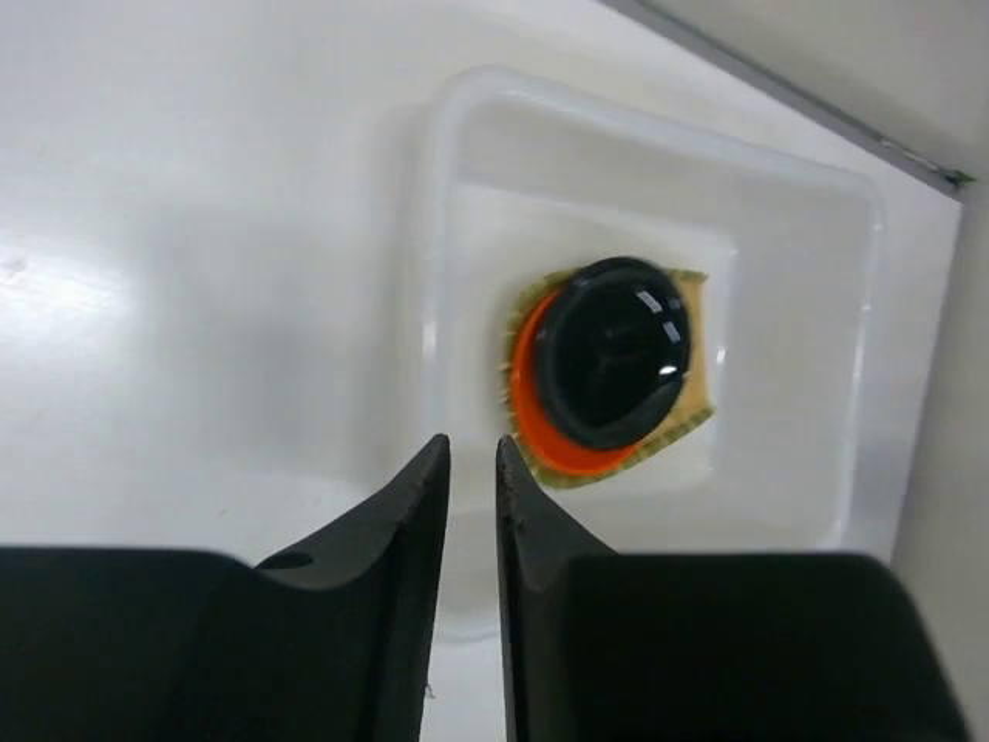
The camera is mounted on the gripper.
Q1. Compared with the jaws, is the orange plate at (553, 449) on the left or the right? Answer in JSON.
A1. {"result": "right"}

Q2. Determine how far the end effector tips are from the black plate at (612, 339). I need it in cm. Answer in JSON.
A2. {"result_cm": 33.6}

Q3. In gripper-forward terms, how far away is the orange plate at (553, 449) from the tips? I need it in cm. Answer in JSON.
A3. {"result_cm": 16.3}

